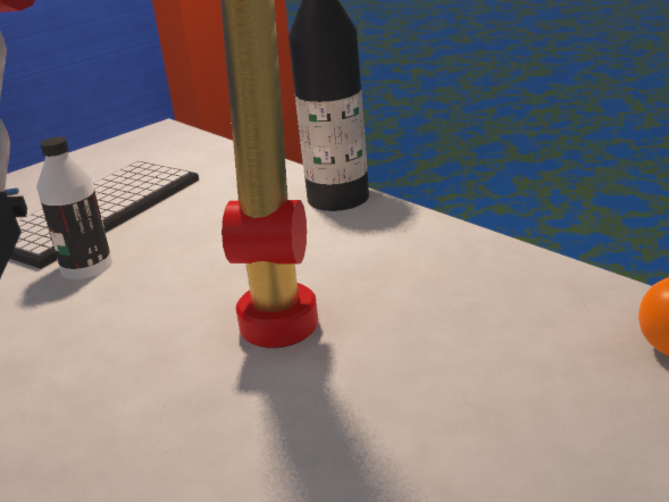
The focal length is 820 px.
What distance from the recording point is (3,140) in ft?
1.24

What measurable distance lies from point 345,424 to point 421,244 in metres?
0.34

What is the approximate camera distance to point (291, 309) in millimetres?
842

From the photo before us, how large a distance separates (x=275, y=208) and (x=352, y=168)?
1.051ft

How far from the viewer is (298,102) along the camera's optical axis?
1.07 m

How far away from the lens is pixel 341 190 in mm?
1105

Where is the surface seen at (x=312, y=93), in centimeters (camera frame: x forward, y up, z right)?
(104.5, 20.1, -2.8)

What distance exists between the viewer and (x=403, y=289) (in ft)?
3.04

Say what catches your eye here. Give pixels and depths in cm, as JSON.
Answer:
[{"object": "bottle", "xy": [72, 212], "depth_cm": 97.3}]

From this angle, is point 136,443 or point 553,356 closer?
point 136,443

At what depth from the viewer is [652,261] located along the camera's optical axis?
2.33 metres

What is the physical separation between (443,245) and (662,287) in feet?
1.00

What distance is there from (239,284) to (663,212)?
78.52 inches

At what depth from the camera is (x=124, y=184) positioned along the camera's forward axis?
1.23 meters

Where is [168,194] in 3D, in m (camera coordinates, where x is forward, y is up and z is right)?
(1.208, 0.083, -0.244)

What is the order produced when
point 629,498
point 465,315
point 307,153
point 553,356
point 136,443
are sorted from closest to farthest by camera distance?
point 629,498
point 136,443
point 553,356
point 465,315
point 307,153

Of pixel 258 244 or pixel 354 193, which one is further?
pixel 354 193

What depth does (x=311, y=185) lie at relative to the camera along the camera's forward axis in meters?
1.12
